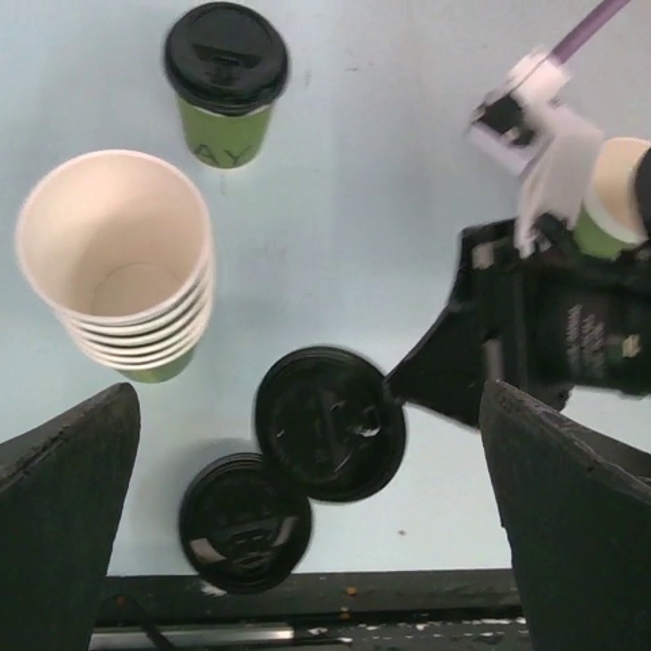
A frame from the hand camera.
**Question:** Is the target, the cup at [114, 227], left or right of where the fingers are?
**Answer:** Measured against the claw, the cup at [114, 227] lies left.

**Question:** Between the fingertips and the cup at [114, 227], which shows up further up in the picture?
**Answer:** In the picture, the cup at [114, 227] appears further up.

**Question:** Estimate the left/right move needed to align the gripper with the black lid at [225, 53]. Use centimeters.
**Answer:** The off-center distance of the black lid at [225, 53] from the gripper centerline is 5.9 centimetres left.

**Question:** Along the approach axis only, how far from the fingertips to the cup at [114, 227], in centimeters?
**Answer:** The gripper's remaining advance to be level with the cup at [114, 227] is 17.2 centimetres.

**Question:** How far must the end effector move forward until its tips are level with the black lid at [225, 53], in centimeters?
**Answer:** The axial distance from the jaws to the black lid at [225, 53] is 31.9 centimetres.

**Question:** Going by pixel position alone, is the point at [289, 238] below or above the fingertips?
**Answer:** In the picture, the point at [289, 238] is above the fingertips.

